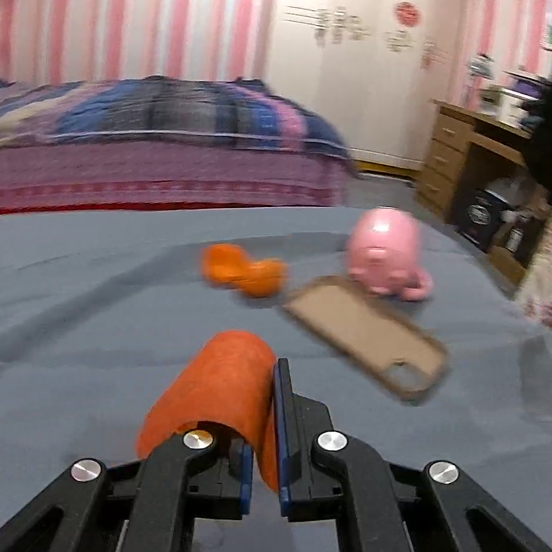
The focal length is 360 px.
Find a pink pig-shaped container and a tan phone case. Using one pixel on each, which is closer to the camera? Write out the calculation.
Pink pig-shaped container: at (385, 247), depth ≈ 32.6 cm
Tan phone case: at (381, 339), depth ≈ 29.6 cm
Comparison: 29.6 < 32.6
Closer: tan phone case
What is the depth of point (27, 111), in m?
1.060
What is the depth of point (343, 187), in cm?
122.2
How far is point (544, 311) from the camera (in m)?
0.785
